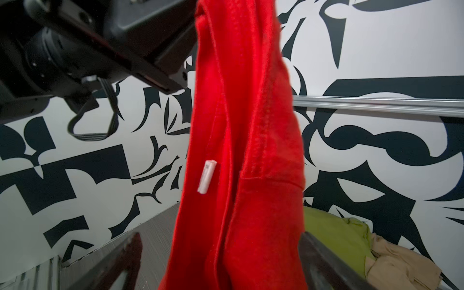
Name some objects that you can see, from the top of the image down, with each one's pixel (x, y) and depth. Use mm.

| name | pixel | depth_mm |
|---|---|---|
| green cloth garment | [349, 238] | 441 |
| beige cloth garment | [397, 267] | 385 |

